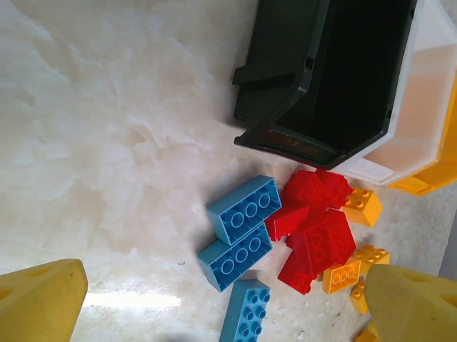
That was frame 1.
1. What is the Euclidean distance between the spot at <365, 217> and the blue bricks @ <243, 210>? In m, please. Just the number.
0.187
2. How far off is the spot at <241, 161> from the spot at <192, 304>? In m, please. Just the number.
0.134
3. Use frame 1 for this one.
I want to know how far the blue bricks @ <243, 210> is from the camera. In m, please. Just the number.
0.239
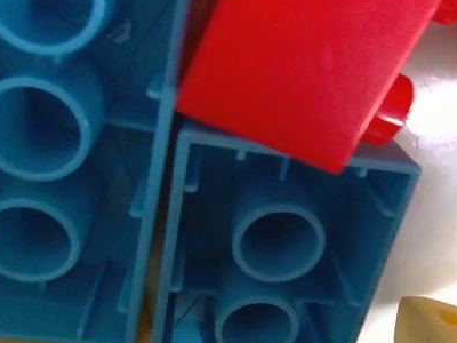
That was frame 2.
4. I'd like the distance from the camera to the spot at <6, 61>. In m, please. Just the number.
0.071
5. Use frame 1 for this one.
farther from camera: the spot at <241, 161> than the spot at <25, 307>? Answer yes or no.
Yes
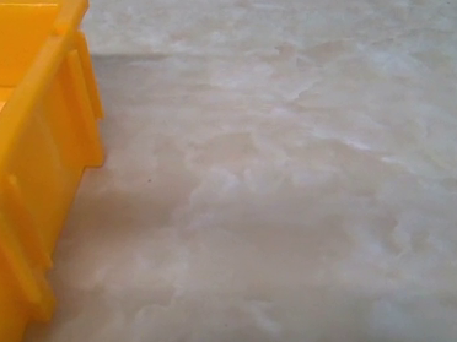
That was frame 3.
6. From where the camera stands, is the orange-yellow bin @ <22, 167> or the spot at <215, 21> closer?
orange-yellow bin @ <22, 167>
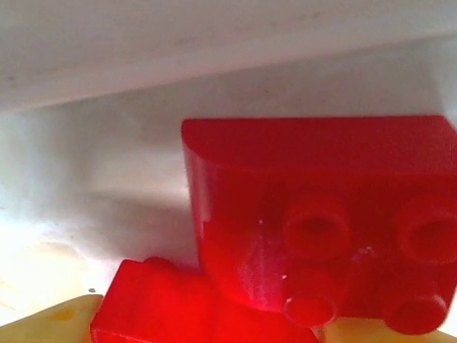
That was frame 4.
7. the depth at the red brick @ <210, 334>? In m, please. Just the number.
0.079
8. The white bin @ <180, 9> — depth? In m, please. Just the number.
0.067
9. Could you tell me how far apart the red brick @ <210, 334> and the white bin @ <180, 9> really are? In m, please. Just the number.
0.061
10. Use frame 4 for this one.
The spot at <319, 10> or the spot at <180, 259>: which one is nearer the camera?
spot at <319, 10>
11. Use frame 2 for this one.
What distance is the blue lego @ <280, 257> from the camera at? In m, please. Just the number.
0.069
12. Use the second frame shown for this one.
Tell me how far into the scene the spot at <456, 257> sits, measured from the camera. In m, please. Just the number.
0.095
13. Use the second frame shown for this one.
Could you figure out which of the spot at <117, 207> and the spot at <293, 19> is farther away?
spot at <117, 207>
